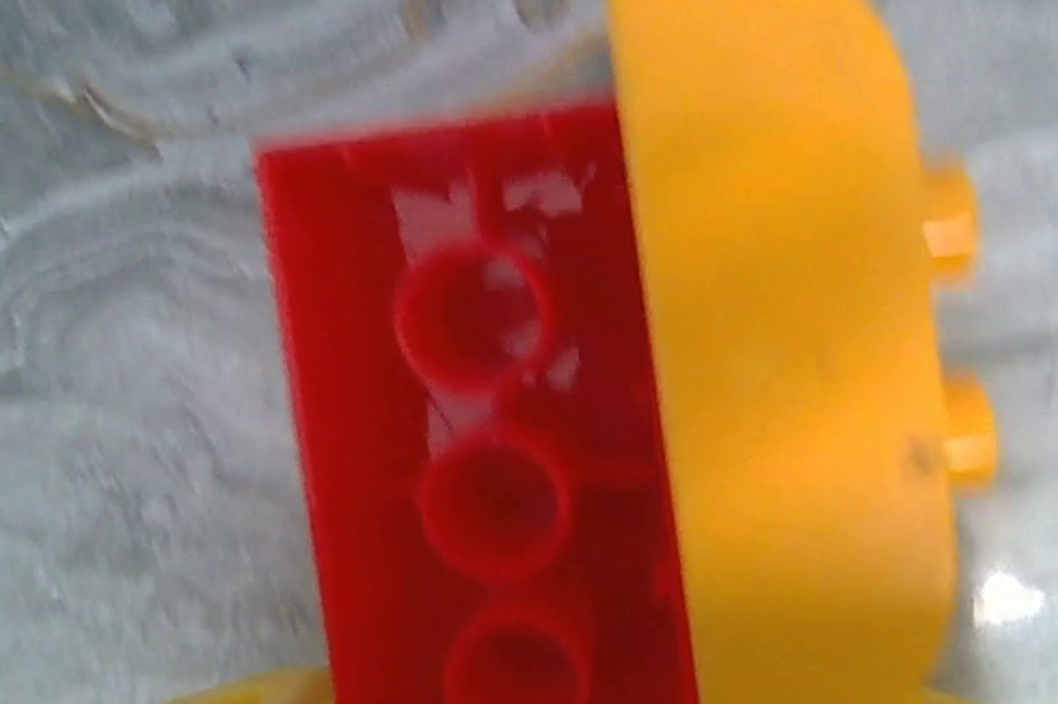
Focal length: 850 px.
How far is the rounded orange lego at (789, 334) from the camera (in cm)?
5.7
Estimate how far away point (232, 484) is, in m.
0.097
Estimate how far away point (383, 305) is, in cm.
7.8
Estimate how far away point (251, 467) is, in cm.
9.7
